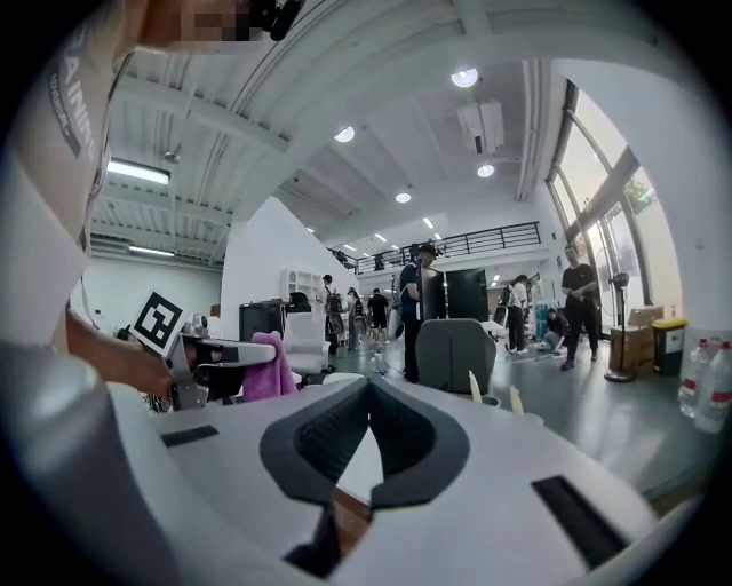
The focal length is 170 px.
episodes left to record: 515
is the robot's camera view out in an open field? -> No, it's indoors.
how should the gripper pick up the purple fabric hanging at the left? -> Pinch a loose fold near the top and lift slowly so it doesn't snag.
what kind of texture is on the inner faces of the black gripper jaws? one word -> Ribbed
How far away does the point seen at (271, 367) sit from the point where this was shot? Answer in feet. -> 0.7 ft
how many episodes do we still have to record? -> There are 515 episodes left to record.
